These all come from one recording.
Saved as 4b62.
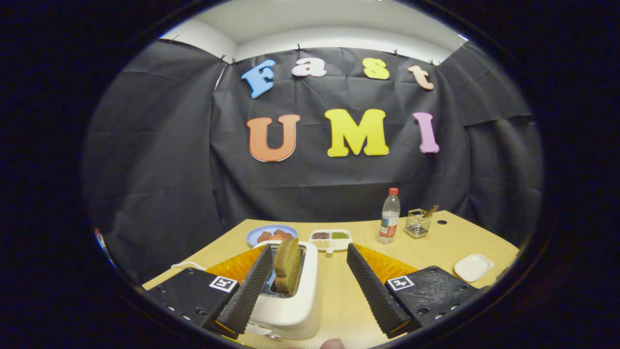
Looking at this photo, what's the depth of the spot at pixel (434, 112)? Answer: 75.3 centimetres.
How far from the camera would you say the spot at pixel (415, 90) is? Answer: 75.9 centimetres.
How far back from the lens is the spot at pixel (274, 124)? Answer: 84.9 centimetres.
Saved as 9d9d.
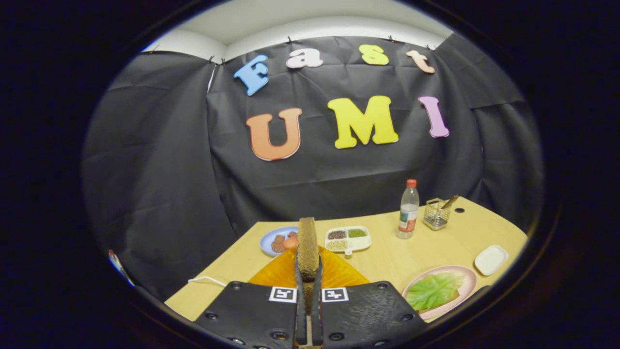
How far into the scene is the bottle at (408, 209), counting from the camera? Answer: 43.1 centimetres.
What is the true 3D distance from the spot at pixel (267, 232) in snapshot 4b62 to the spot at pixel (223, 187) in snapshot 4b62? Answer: 45.1 centimetres.
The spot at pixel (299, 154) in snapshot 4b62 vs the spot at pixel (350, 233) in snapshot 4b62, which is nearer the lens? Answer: The spot at pixel (350, 233) in snapshot 4b62.
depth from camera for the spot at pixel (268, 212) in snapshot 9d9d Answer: 84.4 centimetres.
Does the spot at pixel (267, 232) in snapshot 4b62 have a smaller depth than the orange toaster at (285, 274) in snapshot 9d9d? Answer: No.
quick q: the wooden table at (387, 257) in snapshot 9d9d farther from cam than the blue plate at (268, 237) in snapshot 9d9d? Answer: No.
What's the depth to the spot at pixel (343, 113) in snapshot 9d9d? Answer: 76.7 centimetres.
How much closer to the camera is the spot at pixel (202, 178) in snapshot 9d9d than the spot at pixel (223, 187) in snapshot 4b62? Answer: 14.9 centimetres.
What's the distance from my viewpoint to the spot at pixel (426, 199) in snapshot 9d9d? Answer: 78.1 centimetres.
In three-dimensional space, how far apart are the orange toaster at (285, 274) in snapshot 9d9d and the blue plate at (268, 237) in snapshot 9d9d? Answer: 54.8 centimetres.
